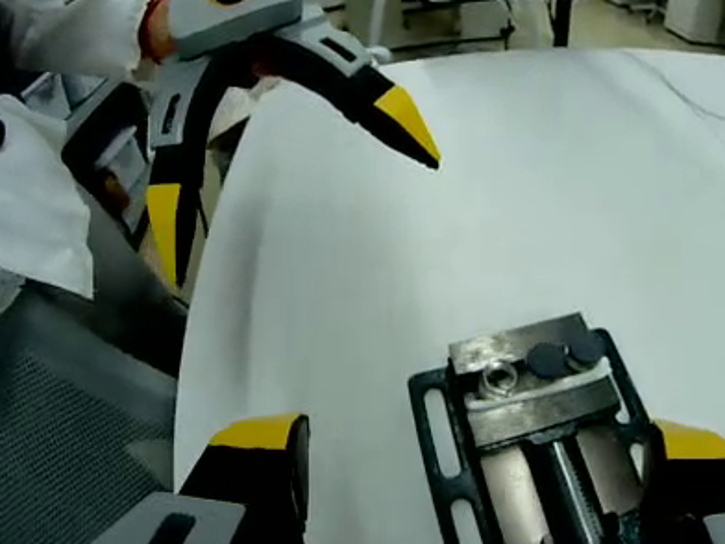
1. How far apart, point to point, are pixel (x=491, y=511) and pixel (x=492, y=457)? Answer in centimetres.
Approx. 3.0 cm.
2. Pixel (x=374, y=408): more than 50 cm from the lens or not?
No.
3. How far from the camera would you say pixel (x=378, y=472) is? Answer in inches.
Approx. 8.3 in.
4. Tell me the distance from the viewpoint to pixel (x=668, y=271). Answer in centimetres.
Approx. 23.6 cm.
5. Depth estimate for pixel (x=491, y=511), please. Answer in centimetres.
Approx. 16.7 cm.
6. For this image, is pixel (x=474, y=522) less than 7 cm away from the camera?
No.
